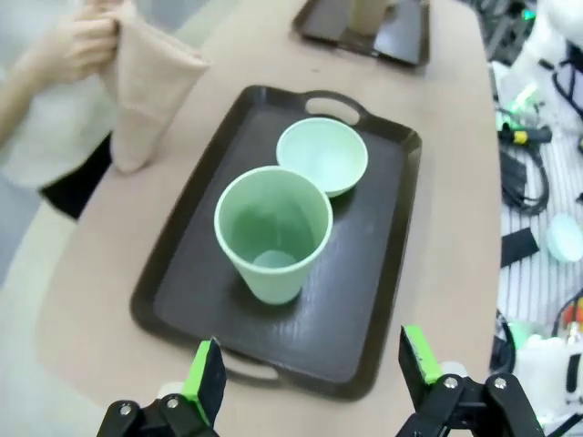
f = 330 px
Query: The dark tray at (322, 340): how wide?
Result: 28.6 centimeters
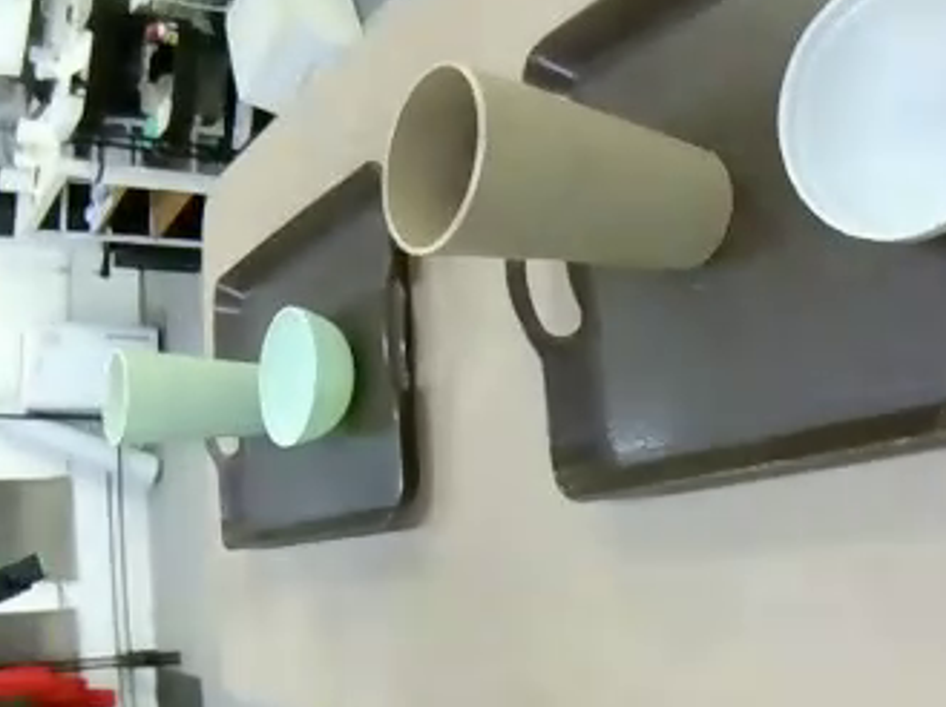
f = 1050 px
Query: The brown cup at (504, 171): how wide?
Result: 7.2 centimeters
